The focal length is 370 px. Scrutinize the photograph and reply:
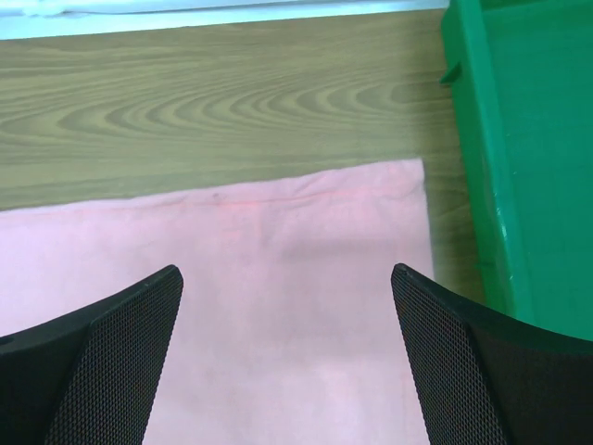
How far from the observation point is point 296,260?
0.250m

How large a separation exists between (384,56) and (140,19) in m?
0.176

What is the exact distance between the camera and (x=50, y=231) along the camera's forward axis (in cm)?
25.6

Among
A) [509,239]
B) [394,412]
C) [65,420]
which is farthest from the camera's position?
[394,412]

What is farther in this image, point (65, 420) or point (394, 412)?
point (394, 412)

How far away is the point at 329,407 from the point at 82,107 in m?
0.273

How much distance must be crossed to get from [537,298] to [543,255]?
0.029 metres

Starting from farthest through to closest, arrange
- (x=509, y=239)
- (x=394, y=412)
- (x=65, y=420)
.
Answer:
1. (x=394, y=412)
2. (x=509, y=239)
3. (x=65, y=420)

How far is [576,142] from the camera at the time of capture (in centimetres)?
24.2

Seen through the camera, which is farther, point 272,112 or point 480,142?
point 272,112

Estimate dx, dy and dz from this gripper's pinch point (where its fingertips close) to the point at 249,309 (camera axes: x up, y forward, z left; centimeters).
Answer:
(-3.9, 10.1, 2.8)

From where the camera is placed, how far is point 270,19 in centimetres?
25.4

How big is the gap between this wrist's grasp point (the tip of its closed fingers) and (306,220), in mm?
104

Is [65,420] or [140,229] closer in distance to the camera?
[65,420]

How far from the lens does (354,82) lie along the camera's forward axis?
0.823 ft

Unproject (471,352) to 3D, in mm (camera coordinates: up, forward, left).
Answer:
(-29, 81, -39)

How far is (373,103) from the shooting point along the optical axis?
0.250m

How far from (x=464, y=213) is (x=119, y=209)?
239 millimetres

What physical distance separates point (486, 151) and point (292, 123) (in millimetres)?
125

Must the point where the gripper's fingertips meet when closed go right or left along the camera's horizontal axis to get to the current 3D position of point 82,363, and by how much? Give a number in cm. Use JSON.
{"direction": "left", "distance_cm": 4.3}

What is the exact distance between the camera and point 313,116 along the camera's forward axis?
25.1 cm

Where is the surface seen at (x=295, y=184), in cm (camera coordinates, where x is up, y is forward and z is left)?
(2.8, 25.1, 0.3)

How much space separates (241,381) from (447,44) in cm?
26.6

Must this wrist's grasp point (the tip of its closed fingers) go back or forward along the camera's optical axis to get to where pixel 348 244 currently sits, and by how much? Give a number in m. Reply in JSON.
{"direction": "forward", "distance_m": 0.100}

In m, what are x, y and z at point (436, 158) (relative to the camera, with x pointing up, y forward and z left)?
(0.045, 0.248, -0.094)

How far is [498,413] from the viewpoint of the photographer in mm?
70

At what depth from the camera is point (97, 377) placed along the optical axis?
0.289ft
